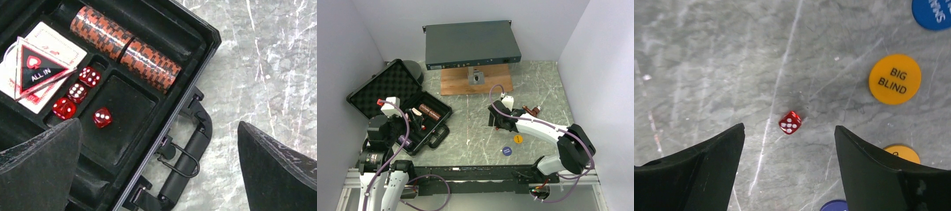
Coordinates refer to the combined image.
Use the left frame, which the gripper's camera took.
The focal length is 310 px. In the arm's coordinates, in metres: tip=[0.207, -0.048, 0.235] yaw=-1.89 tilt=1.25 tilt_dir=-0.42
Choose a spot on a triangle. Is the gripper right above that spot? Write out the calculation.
Triangle: at (39, 69)
Spot straight below the gripper: (113, 167)
Gap right in the image ≈ -0.088 m
Gap up in the image ≈ 0.096 m
Image right, in the arm's axes = (cos(yaw), sin(yaw)) = (cos(-1.89), sin(-1.89)) = (-0.314, -0.949)
Image up, in the arm's axes = (-sin(yaw), cos(yaw)) = (0.949, -0.314)
Move = gap right · image right + gap up · image up = -0.088 · (-0.314, -0.949) + 0.096 · (0.949, -0.314) = (0.119, 0.053) m
Goal = tip + move = (0.207, -0.048) + (0.119, 0.053) = (0.326, 0.005) m
Distance to move = √(0.119² + 0.053²) = 0.130 m
Lined up (within 0.02 m)? 0.130 ≥ 0.02, so no
